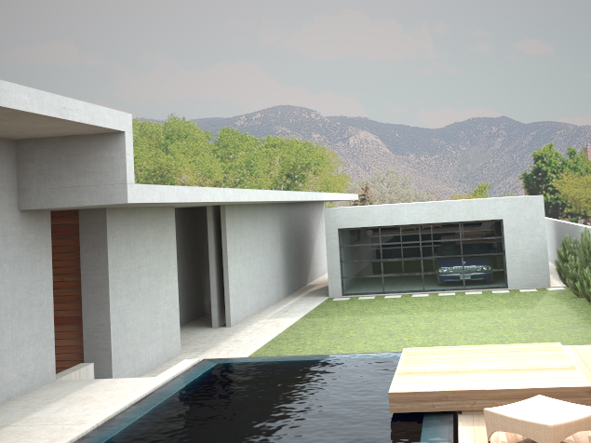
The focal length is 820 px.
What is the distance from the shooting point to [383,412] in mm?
8725

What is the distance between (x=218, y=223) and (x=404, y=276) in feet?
24.1

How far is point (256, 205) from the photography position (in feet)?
77.7

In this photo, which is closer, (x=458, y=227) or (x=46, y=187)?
(x=46, y=187)

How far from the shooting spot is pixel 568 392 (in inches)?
322

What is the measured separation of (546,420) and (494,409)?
1.75 feet

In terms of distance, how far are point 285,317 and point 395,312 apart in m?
2.84

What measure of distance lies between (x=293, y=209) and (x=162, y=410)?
19.7 metres

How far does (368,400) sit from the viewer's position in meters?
9.30

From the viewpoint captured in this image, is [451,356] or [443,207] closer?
[451,356]

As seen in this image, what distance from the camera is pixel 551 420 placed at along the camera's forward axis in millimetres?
6919

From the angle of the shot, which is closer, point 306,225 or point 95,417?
point 95,417

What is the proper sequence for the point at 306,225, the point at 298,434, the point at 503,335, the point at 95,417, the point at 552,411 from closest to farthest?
the point at 552,411 → the point at 298,434 → the point at 95,417 → the point at 503,335 → the point at 306,225

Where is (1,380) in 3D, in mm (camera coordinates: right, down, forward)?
(-3570, 1909, 10479)

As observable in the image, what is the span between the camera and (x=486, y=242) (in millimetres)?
25315

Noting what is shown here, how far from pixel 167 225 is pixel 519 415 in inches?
410

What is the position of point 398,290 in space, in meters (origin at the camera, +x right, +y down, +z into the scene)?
(3.23, 2.15, 25.87)

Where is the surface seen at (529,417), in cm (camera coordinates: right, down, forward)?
(198, 165, 707)

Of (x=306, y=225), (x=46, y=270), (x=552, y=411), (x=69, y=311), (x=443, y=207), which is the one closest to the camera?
(x=552, y=411)

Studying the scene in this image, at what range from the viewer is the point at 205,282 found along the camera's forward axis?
77.3 feet

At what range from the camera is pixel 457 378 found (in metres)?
8.92

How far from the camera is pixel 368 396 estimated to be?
9531mm

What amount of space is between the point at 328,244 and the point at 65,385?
1537 cm
